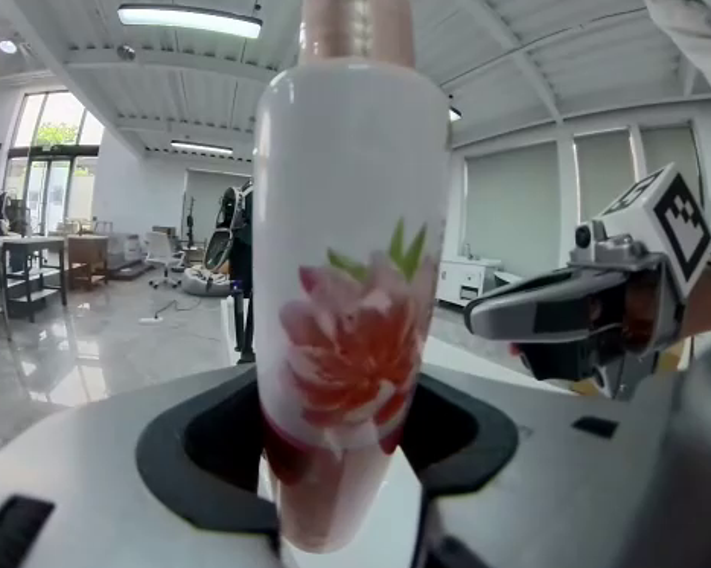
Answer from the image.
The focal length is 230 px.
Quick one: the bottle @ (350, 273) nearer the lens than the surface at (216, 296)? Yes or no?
yes
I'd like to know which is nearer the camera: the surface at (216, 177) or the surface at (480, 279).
the surface at (480, 279)
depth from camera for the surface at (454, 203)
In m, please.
3.87 m
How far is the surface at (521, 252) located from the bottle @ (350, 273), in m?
3.99 m
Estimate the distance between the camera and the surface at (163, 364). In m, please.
1.31 m
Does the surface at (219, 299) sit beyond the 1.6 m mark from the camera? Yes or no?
yes
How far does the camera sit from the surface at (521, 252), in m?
3.12 m
